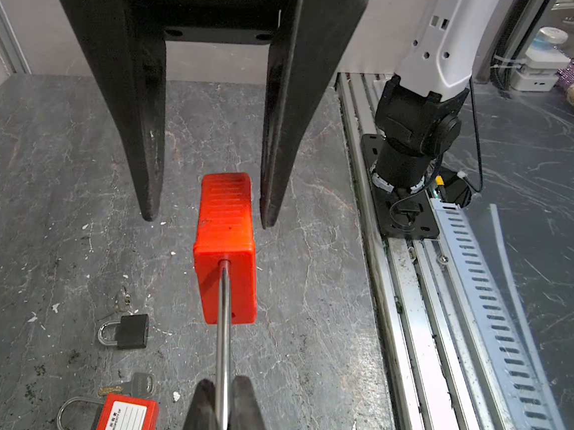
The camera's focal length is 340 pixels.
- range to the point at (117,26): 88mm
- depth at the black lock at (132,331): 322mm
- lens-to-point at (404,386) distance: 343mm
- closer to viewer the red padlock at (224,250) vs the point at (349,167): The red padlock at (224,250)
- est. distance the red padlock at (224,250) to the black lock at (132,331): 278mm
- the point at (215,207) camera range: 119mm
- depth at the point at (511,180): 553mm
